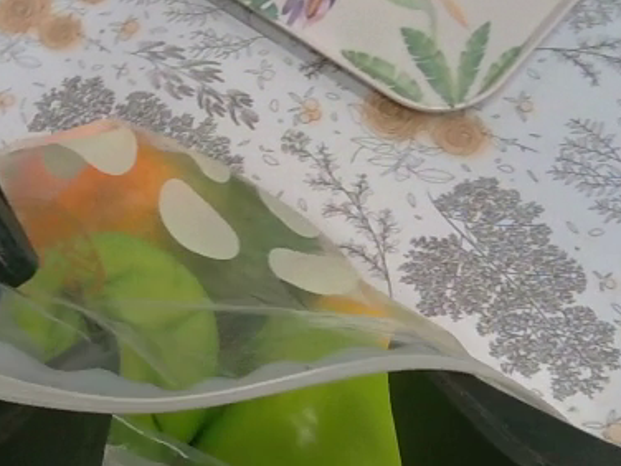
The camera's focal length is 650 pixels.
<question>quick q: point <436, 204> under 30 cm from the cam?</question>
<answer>no</answer>
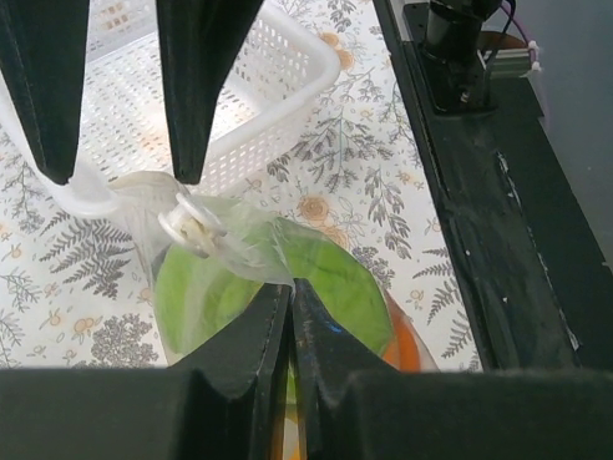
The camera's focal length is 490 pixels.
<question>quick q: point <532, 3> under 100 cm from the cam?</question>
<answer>yes</answer>
